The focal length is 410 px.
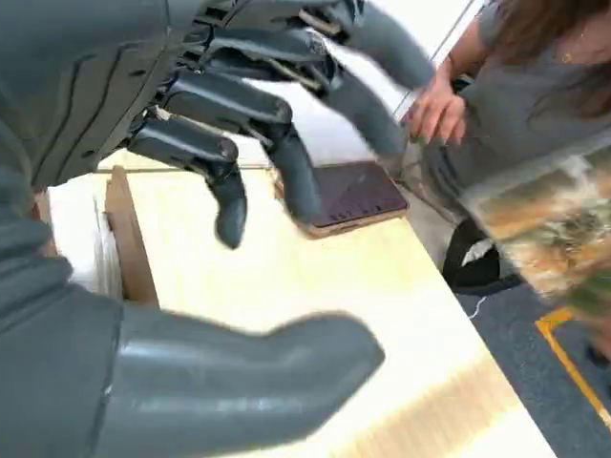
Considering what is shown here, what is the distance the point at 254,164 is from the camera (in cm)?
40.6

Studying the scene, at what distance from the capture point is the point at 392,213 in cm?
46.5

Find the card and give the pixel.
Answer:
(593, 204)

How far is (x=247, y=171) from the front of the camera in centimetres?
40.9

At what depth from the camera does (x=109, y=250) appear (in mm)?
202
